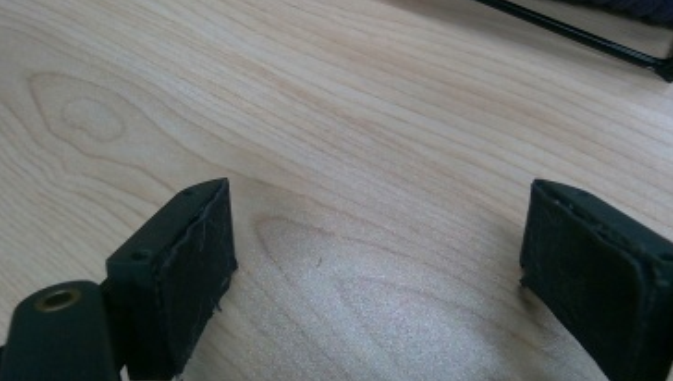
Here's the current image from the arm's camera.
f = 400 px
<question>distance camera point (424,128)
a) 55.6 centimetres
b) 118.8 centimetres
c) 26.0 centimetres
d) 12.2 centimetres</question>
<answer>d</answer>
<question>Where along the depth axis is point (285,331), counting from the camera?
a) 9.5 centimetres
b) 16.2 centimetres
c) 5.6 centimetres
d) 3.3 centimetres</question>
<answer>a</answer>
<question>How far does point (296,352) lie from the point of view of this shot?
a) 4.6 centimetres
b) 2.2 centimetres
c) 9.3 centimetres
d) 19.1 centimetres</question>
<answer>c</answer>
